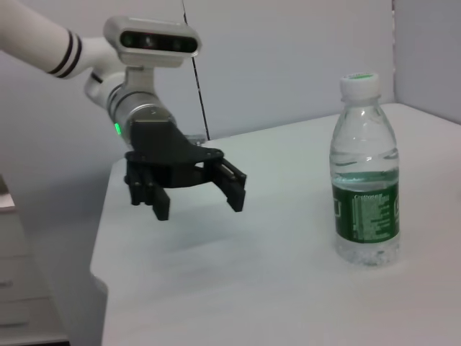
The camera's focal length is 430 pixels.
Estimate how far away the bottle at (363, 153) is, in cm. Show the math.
True size ≈ 17.6 cm
Edge pixels: (363, 73), (365, 265)
Apparent size = sqrt((365 - 363)^2 + (265 - 73)^2) = 192 px
Depth = focal length * true size / apparent size = 430 * 17.6 / 192 = 39.4 cm
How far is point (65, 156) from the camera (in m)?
0.829
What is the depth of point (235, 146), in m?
0.817
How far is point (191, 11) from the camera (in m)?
0.777
